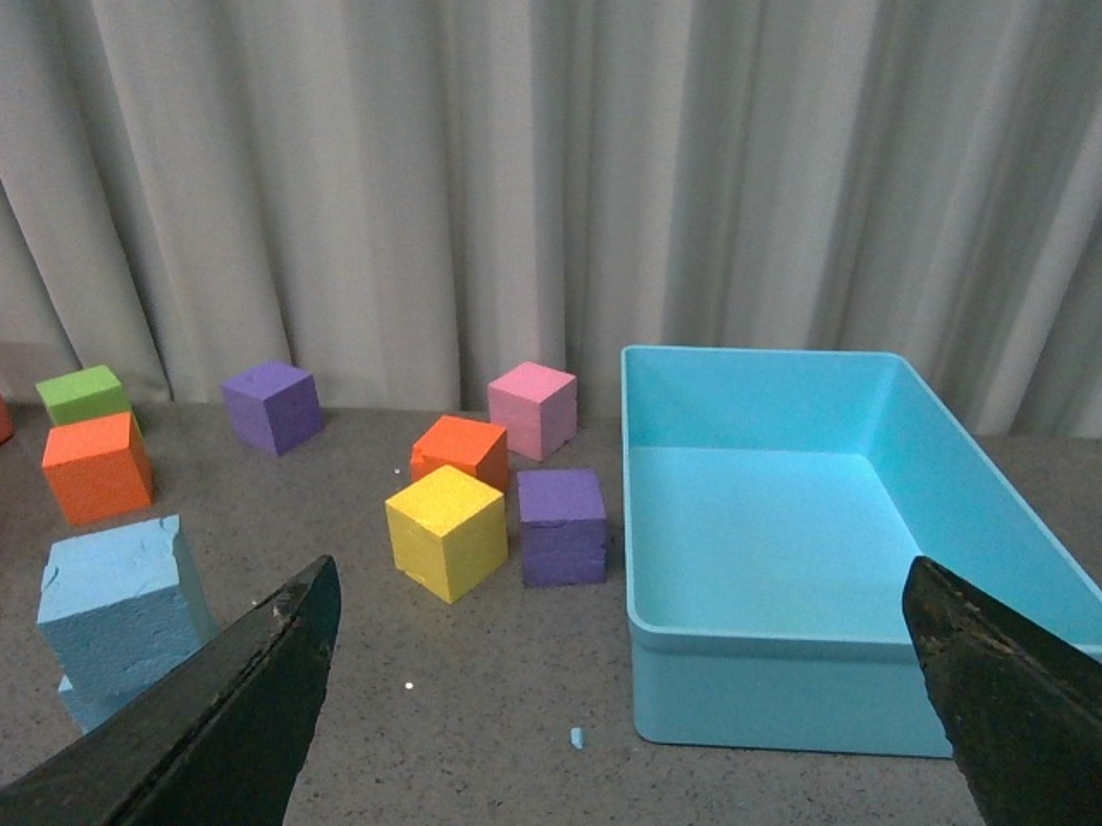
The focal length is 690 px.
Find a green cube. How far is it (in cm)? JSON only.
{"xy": [86, 394], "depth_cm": 62.7}
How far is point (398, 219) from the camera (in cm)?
61.9
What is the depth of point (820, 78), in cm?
56.4
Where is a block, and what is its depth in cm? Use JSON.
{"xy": [445, 523], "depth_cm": 45.3}
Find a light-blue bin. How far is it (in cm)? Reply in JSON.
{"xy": [794, 474], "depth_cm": 61.0}
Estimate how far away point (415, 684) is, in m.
0.418
